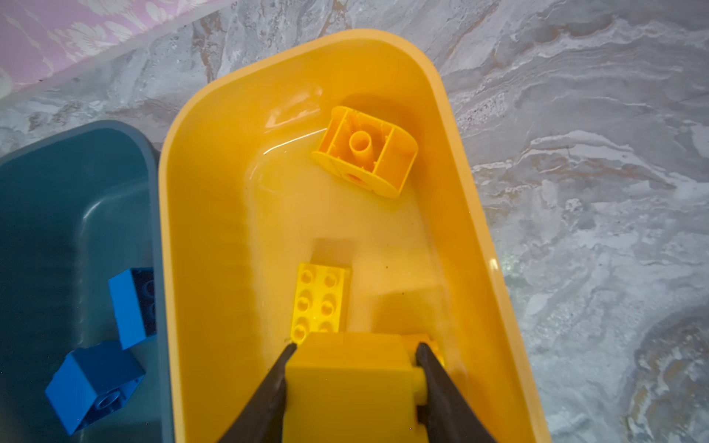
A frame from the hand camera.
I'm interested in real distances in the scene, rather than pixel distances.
Going straight from the point at 379,166 to the point at 116,394 covers 25 centimeters.
The point at 116,394 has a depth from the camera of 19 centimeters.
Straight-line distance, the point at 164,347 to the point at 147,219: 14 centimeters.
Taking depth into account, the point at 590,219 and the point at 584,134 are 5 centimeters apart.
The distance between the lens and the point at 587,343 is 15 centimeters.
Checking the point at 584,134 against the point at 164,347, the one with less depth is the point at 164,347.
The depth of the point at 379,166 is 14 centimeters.
